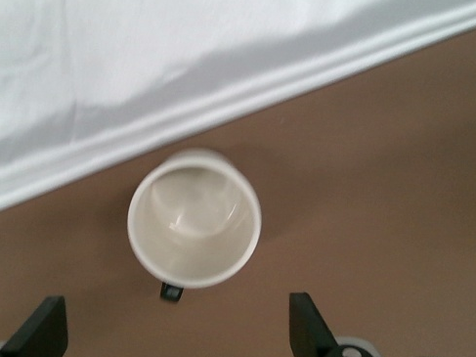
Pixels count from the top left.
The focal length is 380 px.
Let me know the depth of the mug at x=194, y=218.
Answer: About 337 mm from the camera.
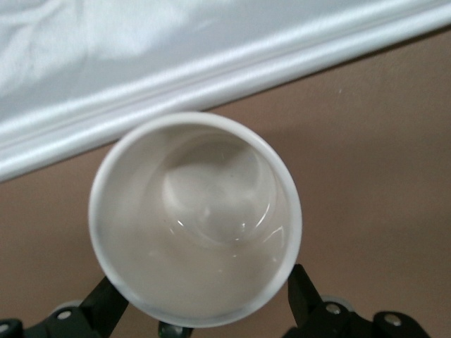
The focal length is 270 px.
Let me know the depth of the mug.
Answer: About 188 mm from the camera.
